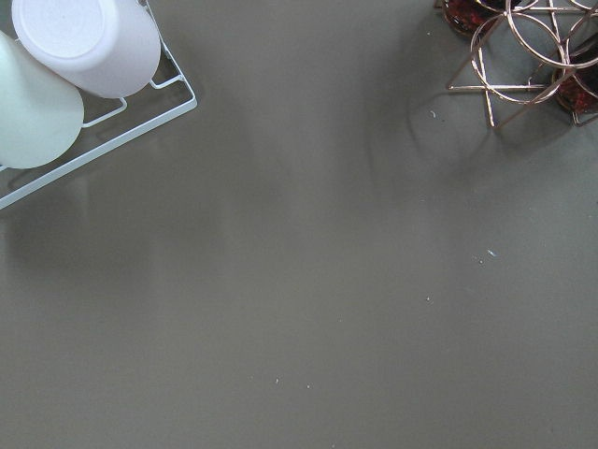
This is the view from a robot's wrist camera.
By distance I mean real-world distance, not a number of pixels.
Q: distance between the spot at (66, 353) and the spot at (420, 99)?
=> 393 mm.
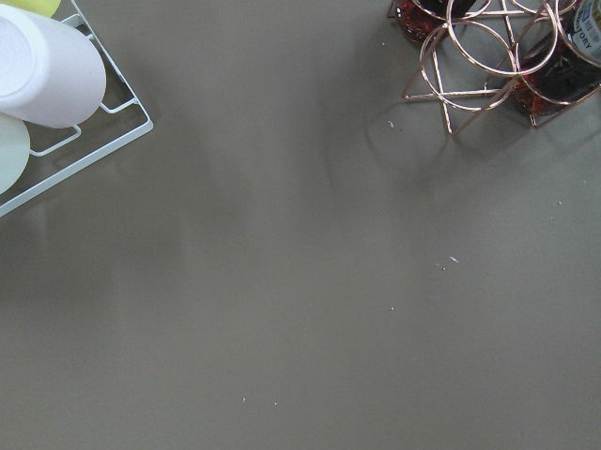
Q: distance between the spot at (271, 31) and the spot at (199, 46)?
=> 73 mm.
